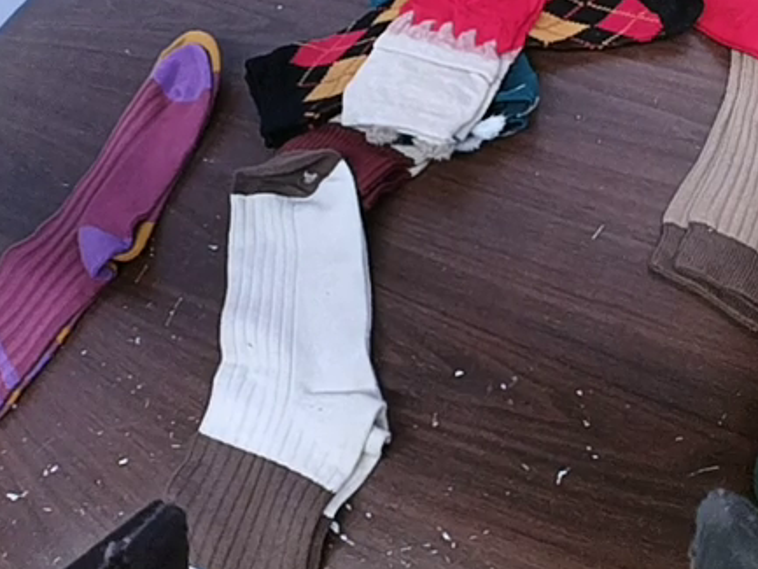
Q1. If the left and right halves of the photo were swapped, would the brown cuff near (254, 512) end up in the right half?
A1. Yes.

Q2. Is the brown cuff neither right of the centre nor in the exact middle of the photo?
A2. Yes.

